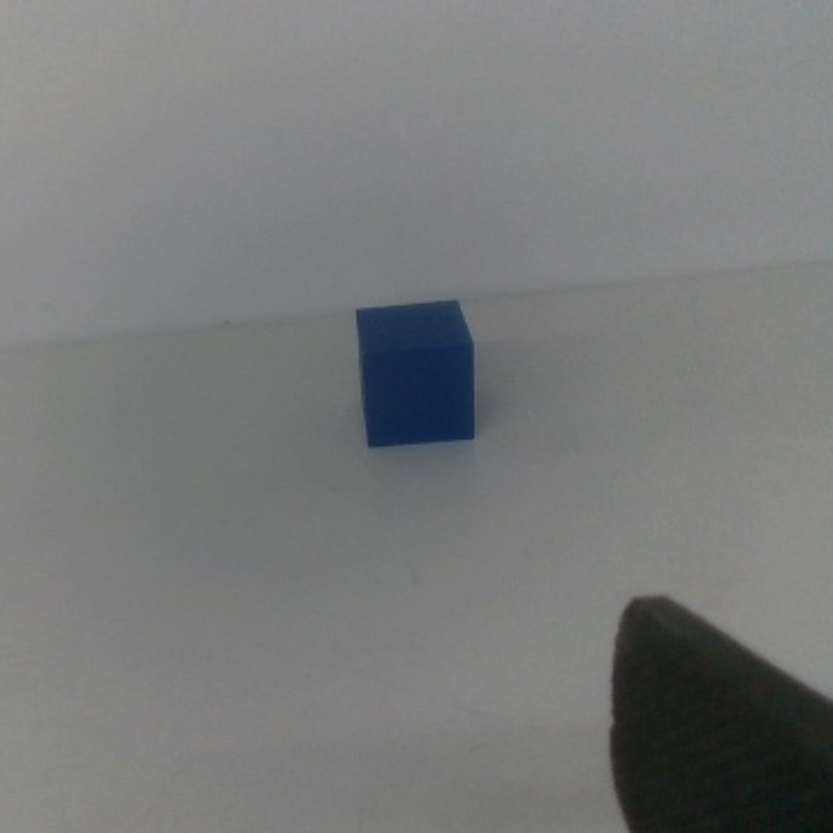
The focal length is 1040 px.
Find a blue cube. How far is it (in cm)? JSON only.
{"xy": [415, 348], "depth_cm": 48.1}
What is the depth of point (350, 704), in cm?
37.3
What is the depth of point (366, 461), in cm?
50.8
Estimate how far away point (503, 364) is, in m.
0.574
